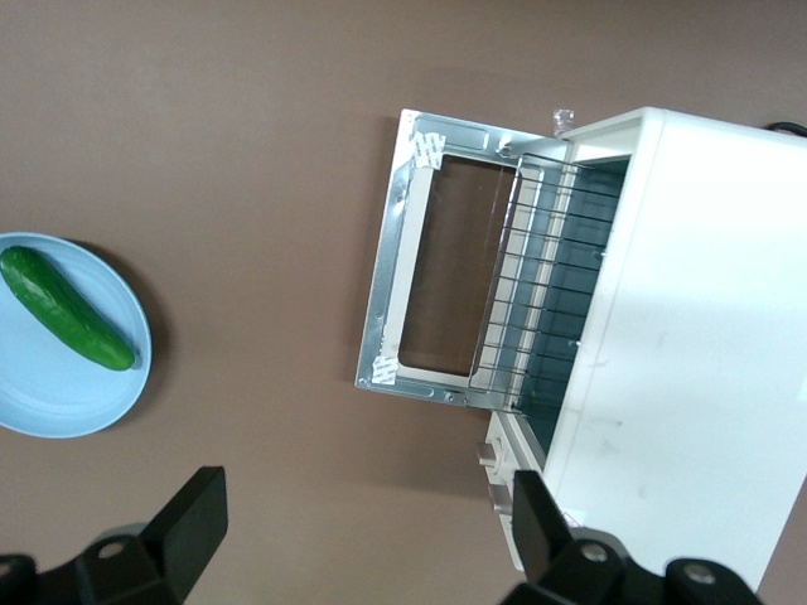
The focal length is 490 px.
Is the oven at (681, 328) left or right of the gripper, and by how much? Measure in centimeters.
From here, 19.8 cm right.
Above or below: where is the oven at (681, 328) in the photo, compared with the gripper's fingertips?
In the photo, the oven at (681, 328) is above the gripper's fingertips.
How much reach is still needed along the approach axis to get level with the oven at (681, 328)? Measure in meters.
0.185 m from the fingertips.
